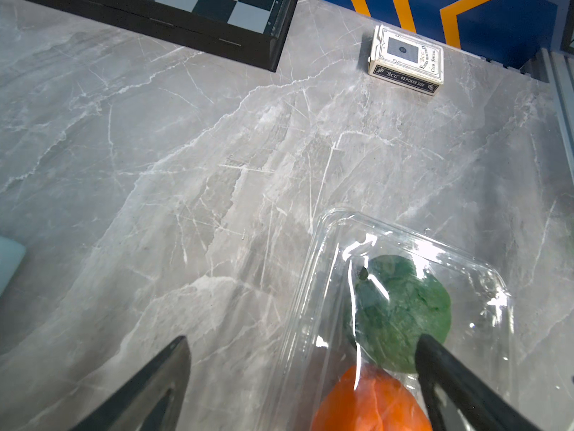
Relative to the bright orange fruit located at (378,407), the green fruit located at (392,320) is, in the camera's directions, 0.02 m right, 0.03 m up and 0.03 m forward.
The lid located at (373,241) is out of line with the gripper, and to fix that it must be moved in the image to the left.
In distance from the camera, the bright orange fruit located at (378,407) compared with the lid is closer.
